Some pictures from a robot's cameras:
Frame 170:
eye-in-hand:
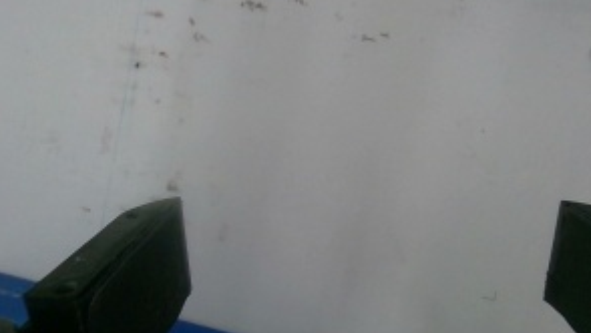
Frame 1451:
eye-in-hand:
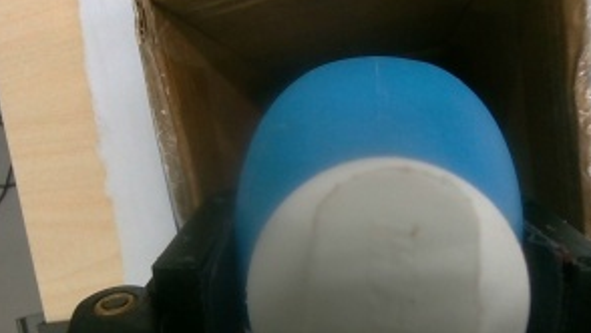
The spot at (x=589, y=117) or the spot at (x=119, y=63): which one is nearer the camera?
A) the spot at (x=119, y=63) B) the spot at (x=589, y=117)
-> B)
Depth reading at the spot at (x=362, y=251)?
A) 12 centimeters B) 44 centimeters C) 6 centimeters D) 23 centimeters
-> C)
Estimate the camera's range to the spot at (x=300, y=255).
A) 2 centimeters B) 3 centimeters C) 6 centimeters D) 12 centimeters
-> C)
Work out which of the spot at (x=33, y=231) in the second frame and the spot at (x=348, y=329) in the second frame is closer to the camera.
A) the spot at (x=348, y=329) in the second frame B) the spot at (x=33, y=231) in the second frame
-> A)
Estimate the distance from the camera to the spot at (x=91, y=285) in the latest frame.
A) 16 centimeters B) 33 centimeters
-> B)
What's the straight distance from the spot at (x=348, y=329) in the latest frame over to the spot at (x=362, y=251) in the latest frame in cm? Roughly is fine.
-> 1 centimeter
